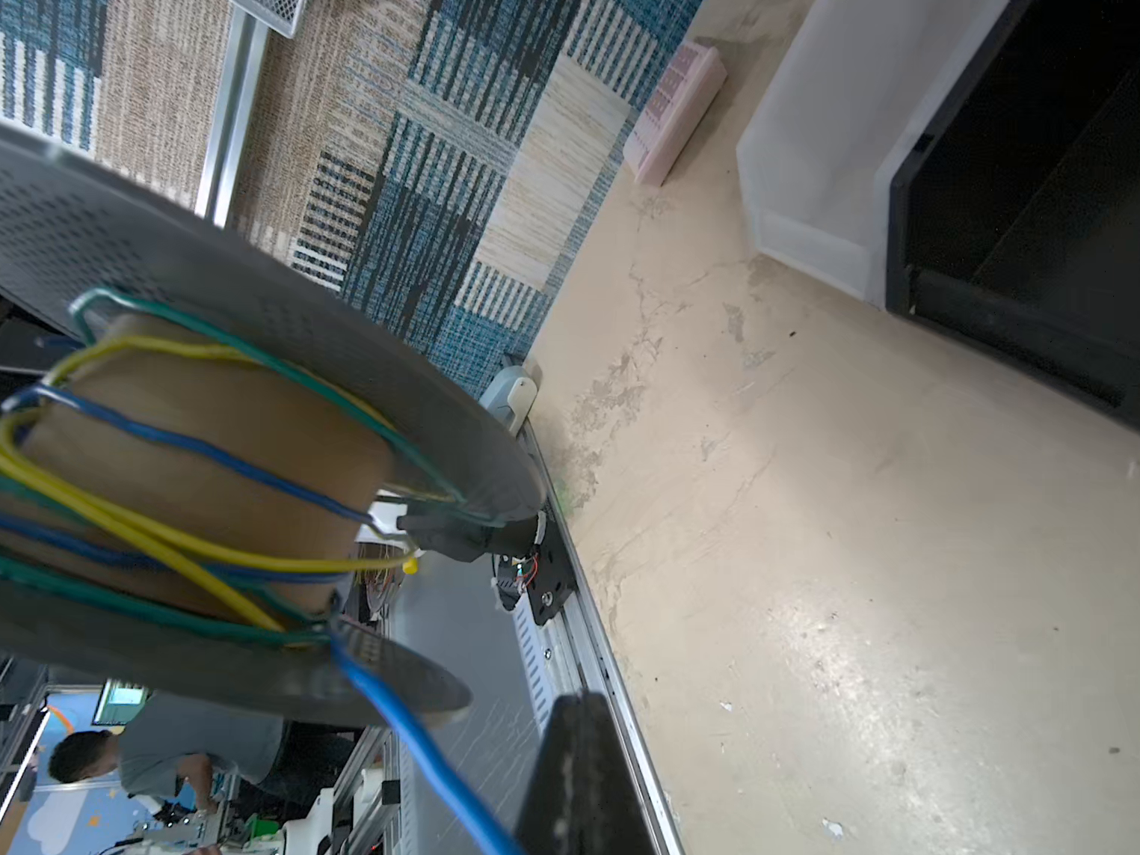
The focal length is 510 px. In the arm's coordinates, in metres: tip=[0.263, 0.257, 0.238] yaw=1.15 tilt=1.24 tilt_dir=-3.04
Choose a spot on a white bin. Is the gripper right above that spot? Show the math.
White bin: at (874, 63)
Where the gripper would land: (1016, 727)
Offset right in the picture: about 0.057 m, after correcting for the viewing angle (in raw pixels, the point is left of the landing spot)
Offset up in the picture: about 0.336 m
Picture right, in the arm's axes = (cos(yaw), sin(yaw)) = (cos(1.15), sin(1.15)) = (0.408, 0.913)
Picture up, in the arm's axes = (-sin(yaw), cos(yaw)) = (-0.913, 0.408)
Move = offset right * picture right + offset up * picture up = 0.057 * (0.408, 0.913) + 0.336 * (-0.913, 0.408) = (-0.284, 0.189) m
Target = tip + move = (0.263, 0.257) + (-0.284, 0.189) = (-0.021, 0.446) m
Distance to move = sqrt((-0.284)^2 + 0.189^2) = 0.341 m
Lined up (within 0.02 m)? 0.341 >= 0.02, so no
